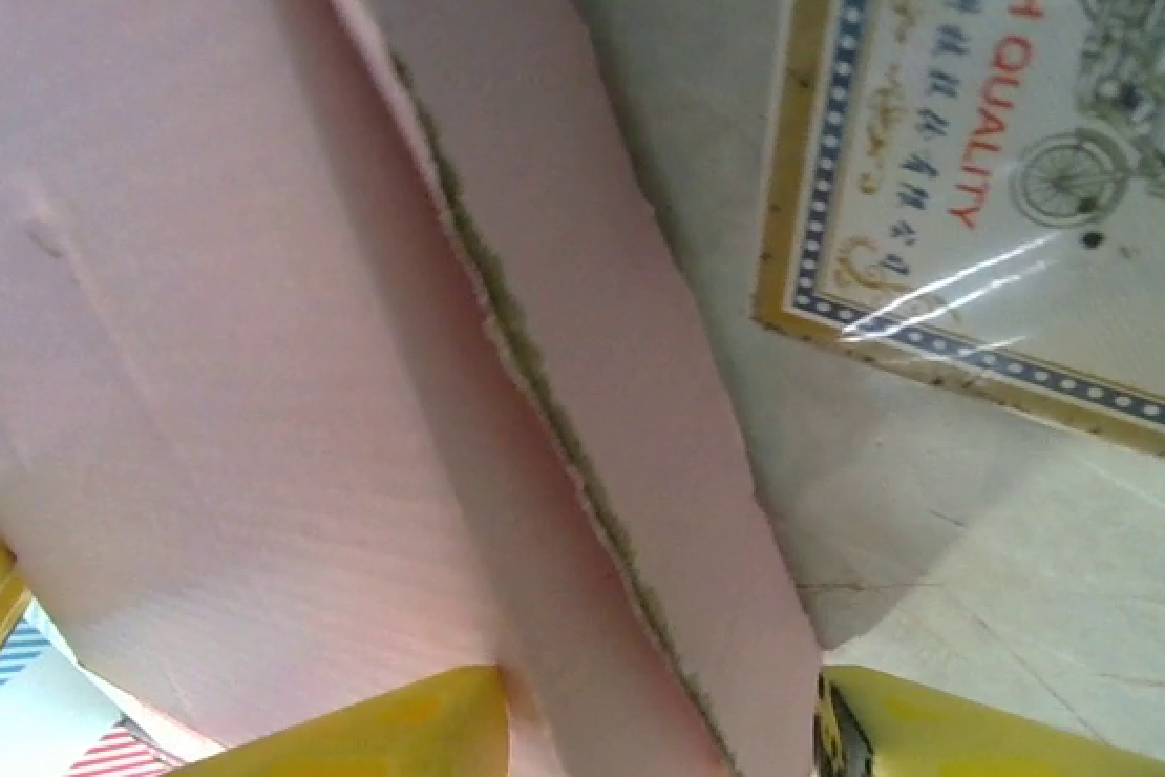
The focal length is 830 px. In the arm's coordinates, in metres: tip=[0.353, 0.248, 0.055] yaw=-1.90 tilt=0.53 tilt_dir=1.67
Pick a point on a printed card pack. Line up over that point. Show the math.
Printed card pack: pixel (1077, 122)
Going straight down, the gripper lands at: (729, 589)
Offset right in the image ≈ 0.024 m
Offset up in the image ≈ 0.064 m
Image right, in the arm's axes = (cos(yaw), sin(yaw)) = (cos(-1.90), sin(-1.90)) = (-0.323, -0.946)
Image up, in the arm's axes = (-sin(yaw), cos(yaw)) = (0.946, -0.323)
Move = offset right × image right + offset up × image up = 0.024 × (-0.323, -0.946) + 0.064 × (0.946, -0.323) = (0.053, -0.043) m
New position = tip + move = (0.353, 0.248) + (0.053, -0.043) = (0.406, 0.205) m
Length of the move = √(0.053² + (-0.043)²) = 0.068 m
Already lined up (within 0.02 m)? 0.068 ≥ 0.02, so no
